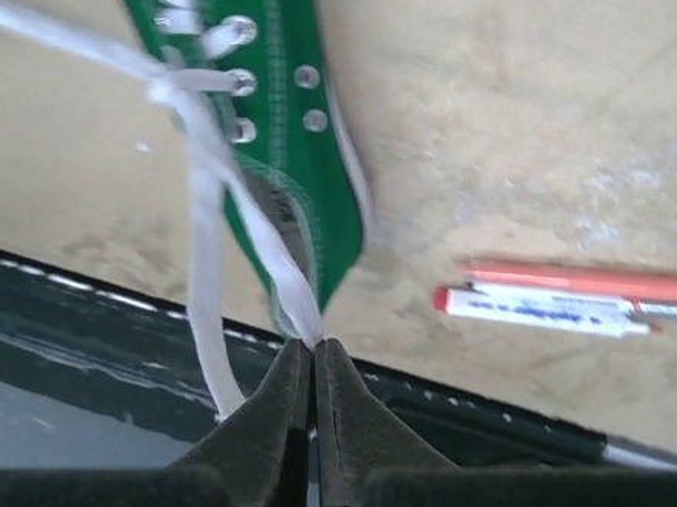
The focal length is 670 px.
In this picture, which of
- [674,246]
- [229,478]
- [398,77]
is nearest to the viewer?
[229,478]

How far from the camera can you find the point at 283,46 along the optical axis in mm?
251

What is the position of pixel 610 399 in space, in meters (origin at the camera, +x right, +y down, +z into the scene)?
(0.151, 0.081, 0.369)

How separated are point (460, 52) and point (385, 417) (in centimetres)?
21.6

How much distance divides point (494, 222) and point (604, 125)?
0.065m

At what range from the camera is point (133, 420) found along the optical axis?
448 mm

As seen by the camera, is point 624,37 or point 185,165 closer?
point 624,37

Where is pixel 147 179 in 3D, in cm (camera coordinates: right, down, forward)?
(-9.9, -3.8, 34.3)

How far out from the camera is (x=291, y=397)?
10.4 cm

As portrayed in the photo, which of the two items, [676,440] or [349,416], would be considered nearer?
[349,416]

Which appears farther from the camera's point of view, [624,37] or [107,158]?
[107,158]

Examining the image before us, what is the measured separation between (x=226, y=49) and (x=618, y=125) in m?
0.165

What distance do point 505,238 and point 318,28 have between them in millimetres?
135

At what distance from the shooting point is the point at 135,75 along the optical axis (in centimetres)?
31.1

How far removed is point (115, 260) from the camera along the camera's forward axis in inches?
14.89

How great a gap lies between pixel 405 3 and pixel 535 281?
0.470 feet

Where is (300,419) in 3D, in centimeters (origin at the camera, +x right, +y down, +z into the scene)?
(-0.6, 2.4, 9.7)

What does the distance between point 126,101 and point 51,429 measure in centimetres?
27.4

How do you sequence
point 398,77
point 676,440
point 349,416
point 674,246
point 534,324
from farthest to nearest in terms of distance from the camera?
point 676,440, point 534,324, point 674,246, point 398,77, point 349,416

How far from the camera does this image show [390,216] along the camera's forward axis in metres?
0.329

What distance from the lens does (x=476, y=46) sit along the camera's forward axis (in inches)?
10.89

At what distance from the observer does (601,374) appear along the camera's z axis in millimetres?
361

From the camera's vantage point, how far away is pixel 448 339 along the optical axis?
367mm
